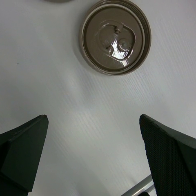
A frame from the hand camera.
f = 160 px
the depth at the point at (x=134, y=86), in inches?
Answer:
It's roughly 11.1 in from the lens.
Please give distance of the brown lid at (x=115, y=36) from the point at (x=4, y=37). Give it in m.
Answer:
Around 0.166 m.
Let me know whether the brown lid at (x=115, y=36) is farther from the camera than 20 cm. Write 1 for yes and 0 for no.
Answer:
1
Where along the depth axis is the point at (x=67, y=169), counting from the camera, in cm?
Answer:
Its depth is about 26.8 cm.
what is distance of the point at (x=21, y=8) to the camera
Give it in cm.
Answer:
About 22.0 cm.
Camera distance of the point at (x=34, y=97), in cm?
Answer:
Depth: 24.0 cm.
